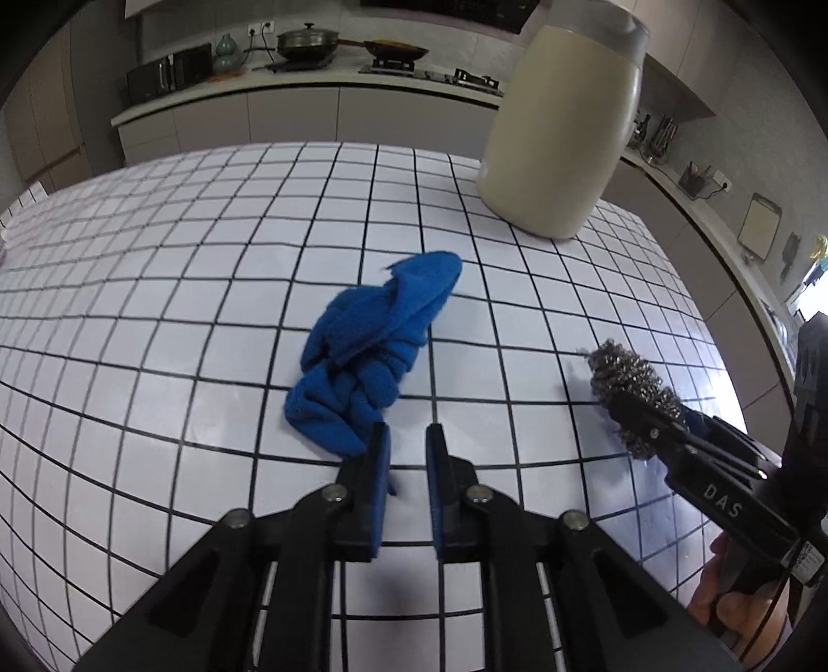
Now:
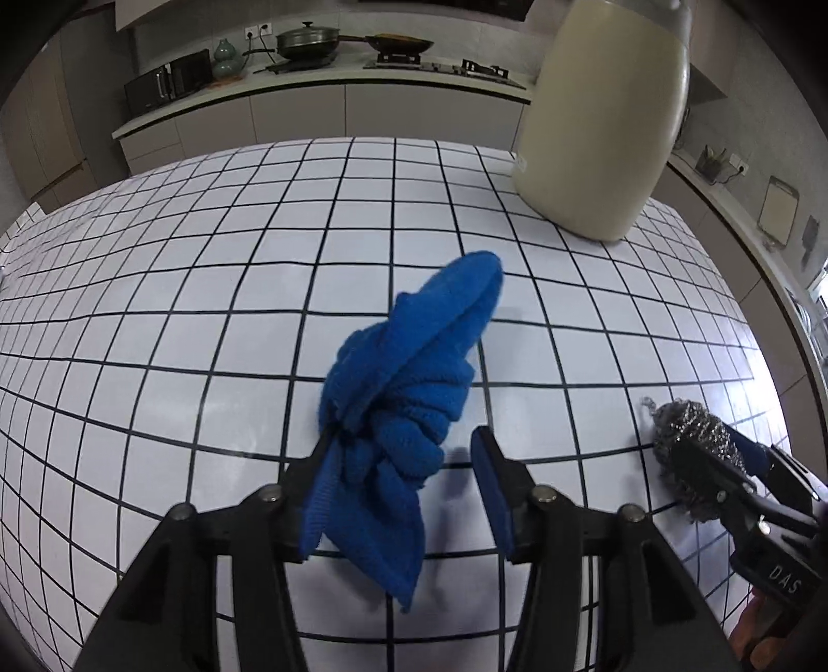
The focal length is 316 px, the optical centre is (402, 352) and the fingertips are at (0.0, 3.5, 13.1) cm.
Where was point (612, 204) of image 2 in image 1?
[560, 205]
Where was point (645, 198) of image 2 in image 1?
[596, 201]
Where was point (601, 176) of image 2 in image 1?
[549, 181]
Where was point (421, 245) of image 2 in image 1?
[389, 235]
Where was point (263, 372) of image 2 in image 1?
[258, 323]
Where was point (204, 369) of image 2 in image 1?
[209, 321]
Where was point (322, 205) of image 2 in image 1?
[310, 200]
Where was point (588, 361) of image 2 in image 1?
[523, 330]
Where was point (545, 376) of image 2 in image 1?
[481, 338]
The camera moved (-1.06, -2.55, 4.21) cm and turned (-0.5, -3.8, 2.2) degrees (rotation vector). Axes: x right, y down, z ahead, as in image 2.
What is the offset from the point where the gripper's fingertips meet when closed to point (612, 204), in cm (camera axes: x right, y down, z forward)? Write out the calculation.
In image 1: (560, 205)
Lens distortion: too large to triangulate
Estimated depth ≈ 19.0 cm
Right of the camera ≈ 16.6 cm
Down from the camera ≈ -11.7 cm
From the fingertips = (right, down, depth) - fingertips = (16.6, -11.7, 19.0) - (0.0, 3.5, 13.1) = (16.6, -15.2, 5.9) cm
Between the fingers? no
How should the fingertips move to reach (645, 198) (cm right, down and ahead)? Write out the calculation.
In image 1: (596, 201)
Lens distortion: too large to triangulate
Estimated depth ≈ 18.4 cm
Right of the camera ≈ 20.5 cm
Down from the camera ≈ -13.0 cm
From the fingertips = (right, down, depth) - fingertips = (20.5, -13.0, 18.4) - (0.0, 3.5, 13.1) = (20.5, -16.5, 5.3) cm
Between the fingers? no
